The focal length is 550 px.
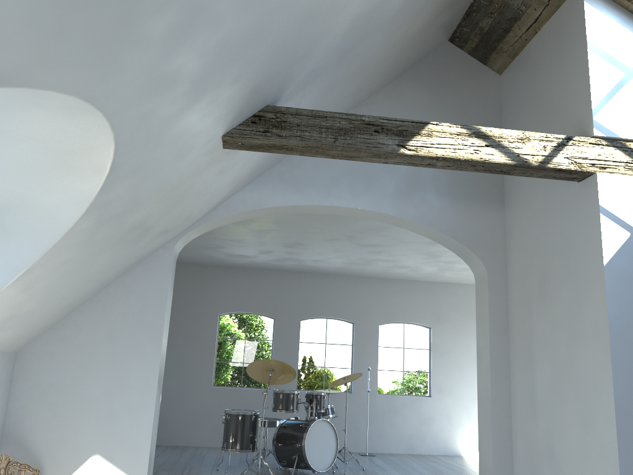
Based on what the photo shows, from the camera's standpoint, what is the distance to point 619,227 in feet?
11.1

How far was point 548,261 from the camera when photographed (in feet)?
13.0

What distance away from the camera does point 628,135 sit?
3.56 metres

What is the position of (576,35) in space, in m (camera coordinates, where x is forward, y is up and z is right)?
(3.82, 1.41, 1.81)

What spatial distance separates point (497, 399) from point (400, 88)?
2744 millimetres

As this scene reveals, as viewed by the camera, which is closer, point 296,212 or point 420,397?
point 296,212

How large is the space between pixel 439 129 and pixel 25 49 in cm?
242

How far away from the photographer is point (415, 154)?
336 cm

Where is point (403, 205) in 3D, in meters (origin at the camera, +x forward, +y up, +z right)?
(4.62, 0.27, 0.74)

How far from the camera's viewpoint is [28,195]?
2741 mm

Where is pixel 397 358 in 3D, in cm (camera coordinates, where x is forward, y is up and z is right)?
(959, -211, 141)

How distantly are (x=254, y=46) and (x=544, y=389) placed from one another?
3.03m

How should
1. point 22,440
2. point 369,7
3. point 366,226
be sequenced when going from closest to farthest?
point 369,7, point 22,440, point 366,226

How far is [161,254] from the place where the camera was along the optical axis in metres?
4.27

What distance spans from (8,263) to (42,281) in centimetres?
34

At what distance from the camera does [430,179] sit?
4.70m

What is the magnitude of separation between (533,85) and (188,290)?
6.63m

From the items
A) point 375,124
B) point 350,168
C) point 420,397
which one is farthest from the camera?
point 420,397

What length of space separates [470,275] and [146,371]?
6363mm

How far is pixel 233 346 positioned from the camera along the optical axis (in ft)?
30.5

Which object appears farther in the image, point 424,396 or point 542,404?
point 424,396

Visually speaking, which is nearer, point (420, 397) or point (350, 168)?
point (350, 168)

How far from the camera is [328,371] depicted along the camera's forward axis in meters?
9.39
